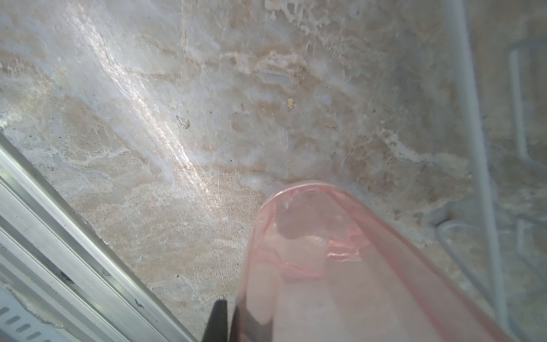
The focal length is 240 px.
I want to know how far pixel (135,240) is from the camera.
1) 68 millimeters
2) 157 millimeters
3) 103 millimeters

2) 157 millimeters

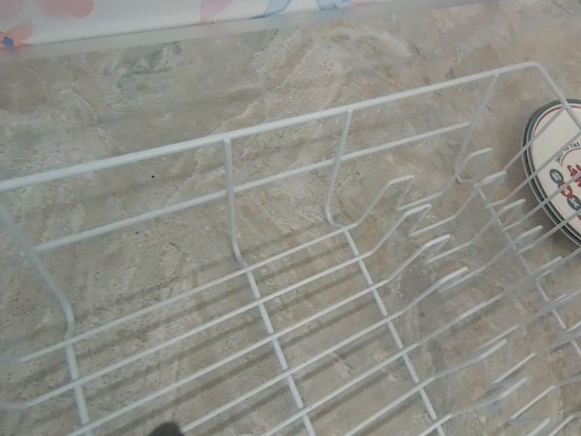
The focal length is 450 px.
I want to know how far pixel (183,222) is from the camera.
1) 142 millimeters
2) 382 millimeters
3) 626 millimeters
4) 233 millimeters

2) 382 millimeters

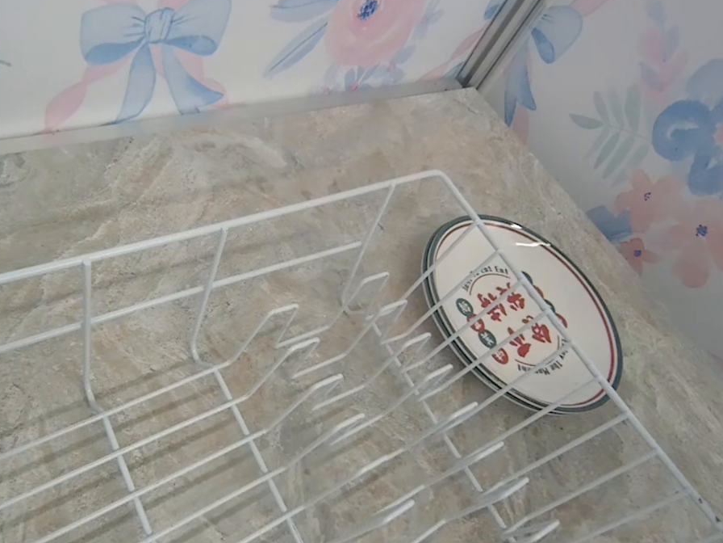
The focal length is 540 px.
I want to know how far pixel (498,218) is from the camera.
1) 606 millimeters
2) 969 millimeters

1) 606 millimeters

